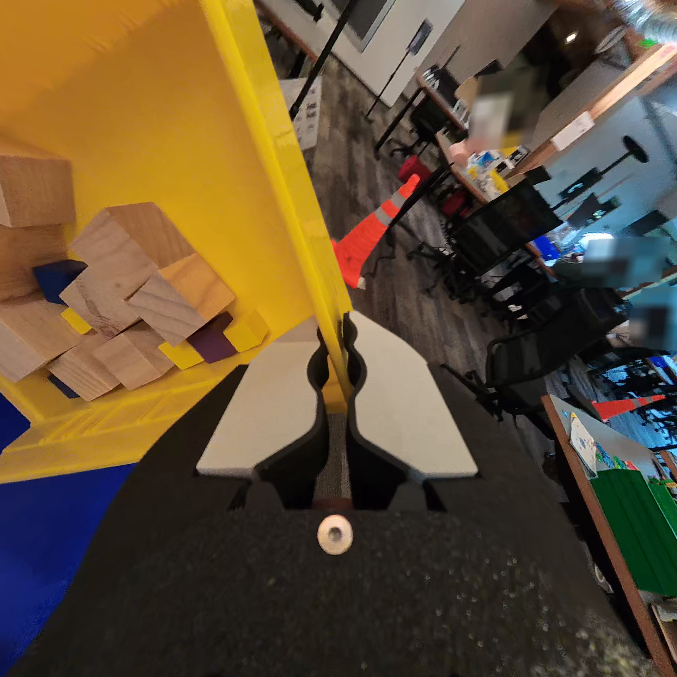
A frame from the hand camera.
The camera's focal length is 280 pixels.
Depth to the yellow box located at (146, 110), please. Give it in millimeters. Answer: 155 millimeters
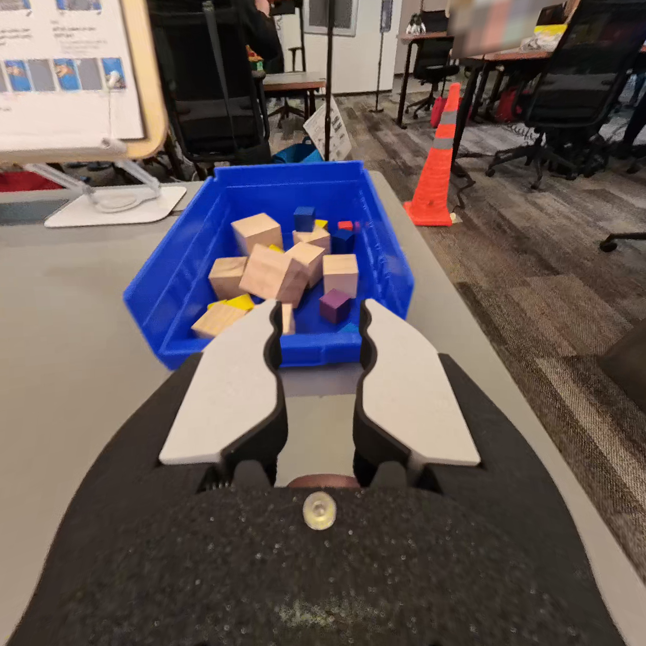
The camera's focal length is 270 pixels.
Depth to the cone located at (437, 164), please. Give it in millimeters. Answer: 1618 millimeters
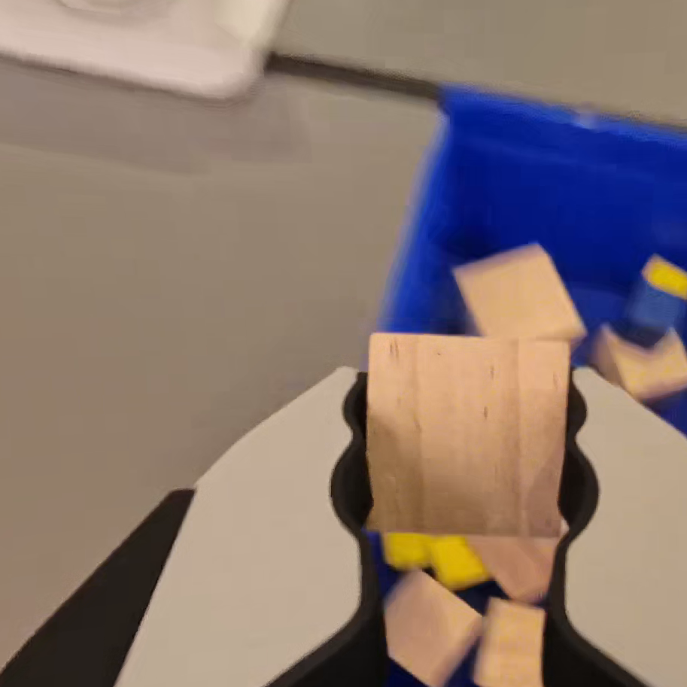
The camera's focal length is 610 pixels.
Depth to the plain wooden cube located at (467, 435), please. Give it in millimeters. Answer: 113 millimeters
